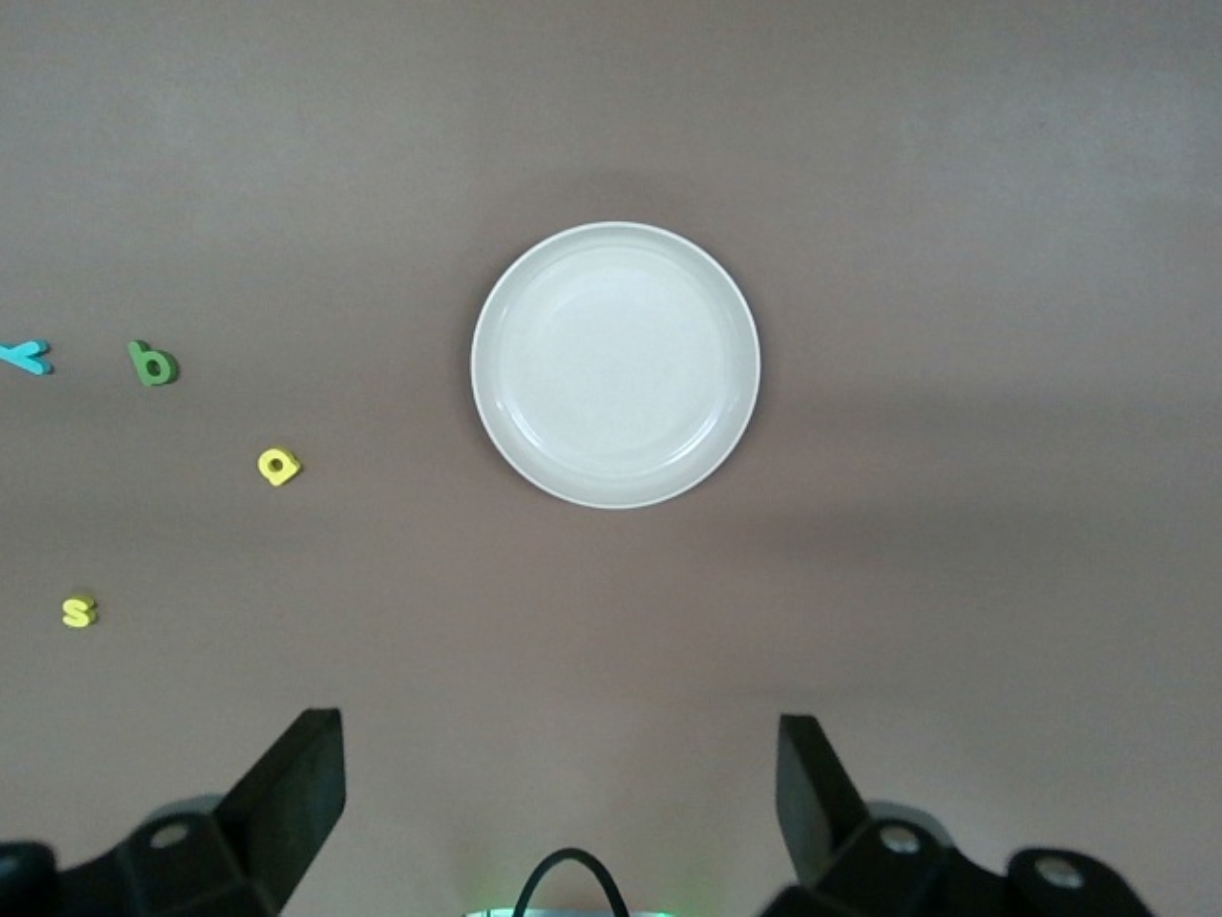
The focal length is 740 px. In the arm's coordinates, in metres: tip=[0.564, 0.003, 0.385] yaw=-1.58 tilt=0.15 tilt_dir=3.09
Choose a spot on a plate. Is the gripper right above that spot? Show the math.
Plate: at (617, 342)
Spot straight below the gripper: (597, 407)
Offset right in the image: about 0.015 m
Offset up in the image: about 0.046 m
Image right, in the arm's axes = (cos(yaw), sin(yaw)) = (cos(-1.58), sin(-1.58)) = (-0.009, -1.000)
Image up, in the arm's axes = (-sin(yaw), cos(yaw)) = (1.000, -0.009)
Move = offset right * image right + offset up * image up = 0.015 * (-0.009, -1.000) + 0.046 * (1.000, -0.009) = (0.046, -0.015) m
Goal = tip + move = (0.564, 0.003) + (0.046, -0.015) = (0.610, -0.012) m
Length of the move = sqrt(0.046^2 + (-0.015)^2) = 0.048 m
Lined up (within 0.02 m)? 0.048 >= 0.02, so no
